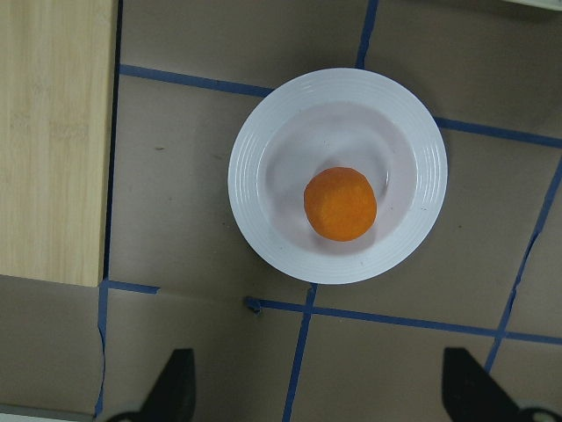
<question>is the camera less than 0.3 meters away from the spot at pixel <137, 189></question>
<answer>Nope.</answer>
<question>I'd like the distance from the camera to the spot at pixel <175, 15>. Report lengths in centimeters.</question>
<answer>Around 39.2 centimeters.</answer>
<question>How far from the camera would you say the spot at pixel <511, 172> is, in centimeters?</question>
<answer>The camera is 45.2 centimeters from the spot at pixel <511, 172>.</answer>
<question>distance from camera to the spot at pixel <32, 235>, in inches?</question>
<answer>Looks like 17.3 inches.</answer>
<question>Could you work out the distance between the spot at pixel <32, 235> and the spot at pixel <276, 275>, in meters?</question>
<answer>About 0.269 meters.</answer>
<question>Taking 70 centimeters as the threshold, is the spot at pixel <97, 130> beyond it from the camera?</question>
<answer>Nope.</answer>
